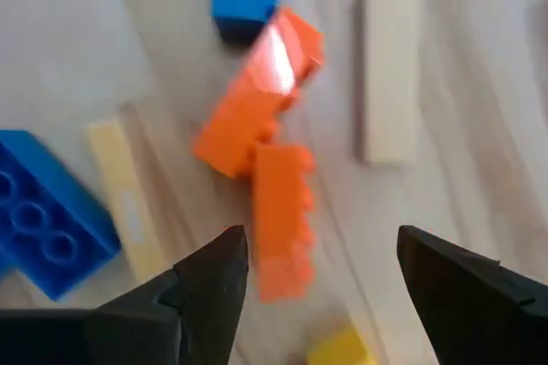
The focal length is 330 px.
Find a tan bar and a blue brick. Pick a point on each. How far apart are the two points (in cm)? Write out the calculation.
Tan bar: at (389, 86), depth ~ 14.9 cm
Blue brick: at (32, 218), depth ~ 13.4 cm
Difference in the image plane ~ 16.1 cm
Depth difference = 14.9 - 13.4 = 1.5 cm
Distance = sqrt(difference in the image plane**2 + depth difference**2) = sqrt(16.1**2 + 1.5**2) = 16.2 cm
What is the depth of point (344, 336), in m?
0.18
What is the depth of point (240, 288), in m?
0.10
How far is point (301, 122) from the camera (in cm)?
16.1
